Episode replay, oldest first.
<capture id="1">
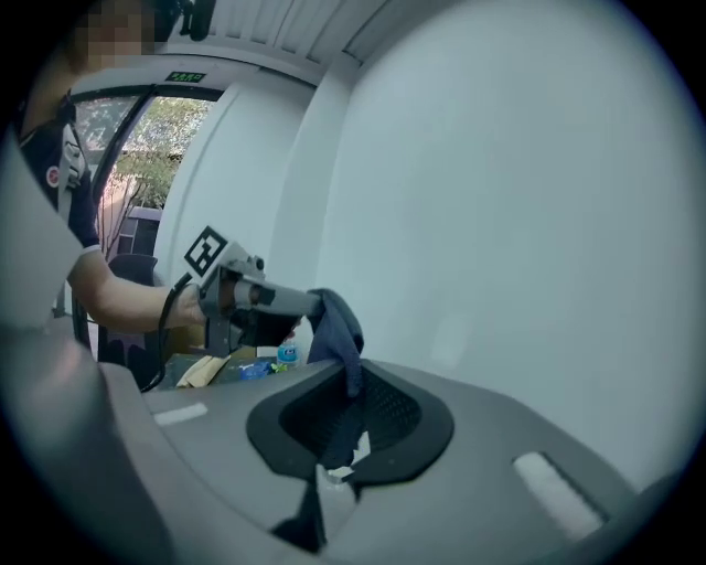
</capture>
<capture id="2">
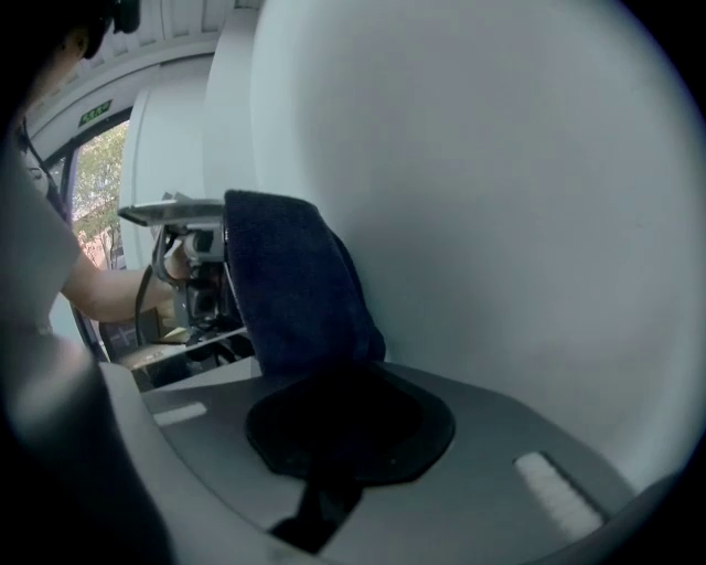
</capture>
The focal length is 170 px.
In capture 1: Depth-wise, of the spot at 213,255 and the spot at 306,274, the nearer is the spot at 213,255.
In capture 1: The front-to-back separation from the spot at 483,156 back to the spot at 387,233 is 18 cm.
